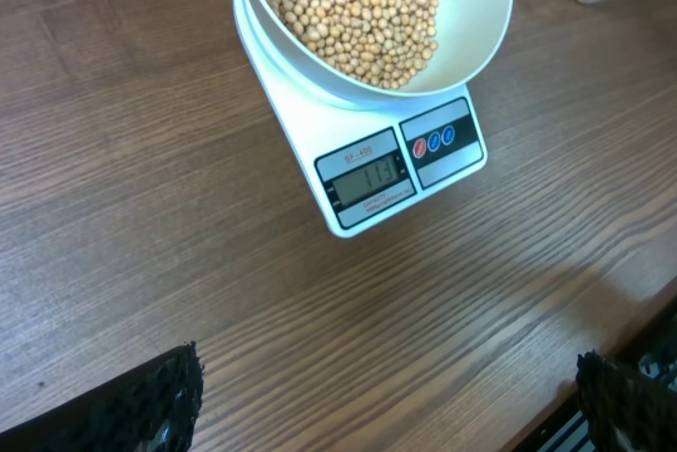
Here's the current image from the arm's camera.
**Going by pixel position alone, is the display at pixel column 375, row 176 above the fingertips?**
yes

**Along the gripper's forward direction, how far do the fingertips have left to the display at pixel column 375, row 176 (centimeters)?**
21.6 centimetres

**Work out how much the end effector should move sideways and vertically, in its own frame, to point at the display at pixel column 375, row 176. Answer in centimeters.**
1.8 centimetres to the left / 2.7 centimetres down

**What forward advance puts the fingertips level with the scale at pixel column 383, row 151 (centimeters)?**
22.4 centimetres

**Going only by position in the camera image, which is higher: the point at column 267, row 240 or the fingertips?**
the point at column 267, row 240

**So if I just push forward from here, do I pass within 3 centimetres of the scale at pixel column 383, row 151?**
yes

